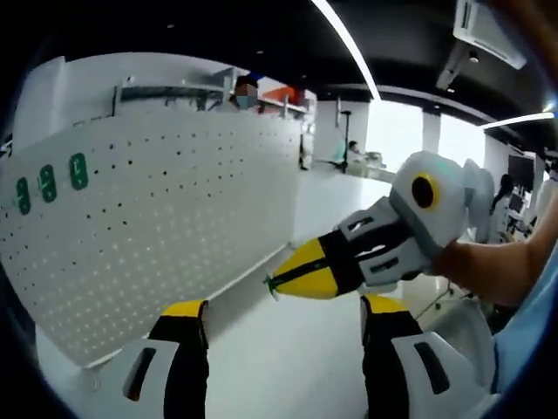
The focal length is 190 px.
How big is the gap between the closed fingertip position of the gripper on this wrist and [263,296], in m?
0.298

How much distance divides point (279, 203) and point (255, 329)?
315mm

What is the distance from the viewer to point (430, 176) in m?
0.094

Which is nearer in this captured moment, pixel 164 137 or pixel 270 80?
pixel 164 137

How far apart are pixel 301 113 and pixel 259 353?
4.795 m

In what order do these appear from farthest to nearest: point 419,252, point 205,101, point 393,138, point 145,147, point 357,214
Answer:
point 393,138 → point 205,101 → point 145,147 → point 357,214 → point 419,252

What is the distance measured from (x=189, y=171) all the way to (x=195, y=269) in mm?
180

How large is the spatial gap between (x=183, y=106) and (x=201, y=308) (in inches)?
118.43

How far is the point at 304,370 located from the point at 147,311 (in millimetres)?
287

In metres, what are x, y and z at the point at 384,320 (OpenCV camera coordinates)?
(0.051, 0.053, 0.070)

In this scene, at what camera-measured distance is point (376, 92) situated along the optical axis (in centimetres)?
354.3

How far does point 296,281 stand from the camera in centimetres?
13.3

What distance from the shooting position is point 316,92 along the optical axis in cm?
440.8

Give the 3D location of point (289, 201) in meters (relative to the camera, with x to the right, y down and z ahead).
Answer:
(0.024, -0.034, 0.534)

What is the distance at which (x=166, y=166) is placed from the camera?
0.725ft

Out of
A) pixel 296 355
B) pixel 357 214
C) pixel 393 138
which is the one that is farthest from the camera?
pixel 393 138

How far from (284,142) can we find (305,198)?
2.008ft

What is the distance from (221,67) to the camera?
2380 millimetres

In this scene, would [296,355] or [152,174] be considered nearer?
[152,174]

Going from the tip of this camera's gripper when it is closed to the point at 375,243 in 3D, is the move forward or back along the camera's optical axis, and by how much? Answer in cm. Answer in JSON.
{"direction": "forward", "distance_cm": 3.3}

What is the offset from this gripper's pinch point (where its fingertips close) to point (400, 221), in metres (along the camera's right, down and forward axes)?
(0.111, -0.043, 0.020)

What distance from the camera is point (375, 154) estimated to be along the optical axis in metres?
3.316

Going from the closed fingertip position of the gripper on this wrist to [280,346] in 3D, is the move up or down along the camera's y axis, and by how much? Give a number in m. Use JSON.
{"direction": "down", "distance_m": 0.188}

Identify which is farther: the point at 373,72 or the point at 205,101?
the point at 373,72

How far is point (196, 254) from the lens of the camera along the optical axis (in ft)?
1.007

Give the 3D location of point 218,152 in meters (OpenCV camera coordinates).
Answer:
(-0.107, -0.103, 0.291)

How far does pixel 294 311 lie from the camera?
0.349 meters
